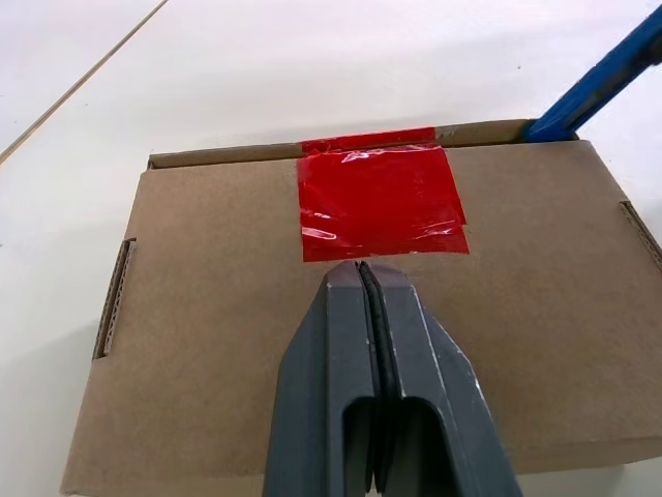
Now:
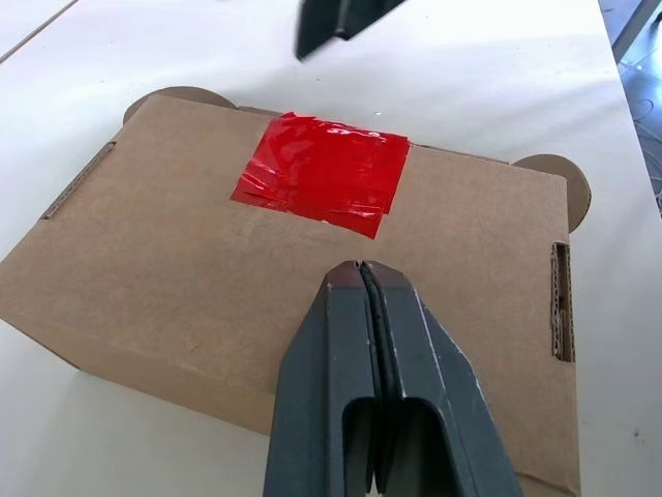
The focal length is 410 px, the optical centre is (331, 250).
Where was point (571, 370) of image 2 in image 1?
out of view
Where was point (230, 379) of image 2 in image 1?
out of view
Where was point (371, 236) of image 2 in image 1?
moved
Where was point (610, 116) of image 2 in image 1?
out of view
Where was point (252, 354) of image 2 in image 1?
out of view
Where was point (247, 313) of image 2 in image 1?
out of view
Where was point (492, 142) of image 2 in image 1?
hidden
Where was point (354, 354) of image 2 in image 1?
on the gripper
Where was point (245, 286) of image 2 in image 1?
out of view
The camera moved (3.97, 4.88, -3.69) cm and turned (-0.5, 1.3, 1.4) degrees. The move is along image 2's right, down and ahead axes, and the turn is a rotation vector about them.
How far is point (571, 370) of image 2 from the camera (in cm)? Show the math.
In image 1: out of view, so can't triangulate
Estimated depth ~ 9.0 cm
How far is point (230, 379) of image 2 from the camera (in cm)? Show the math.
In image 1: out of view, so can't triangulate
Estimated depth ~ 8.5 cm
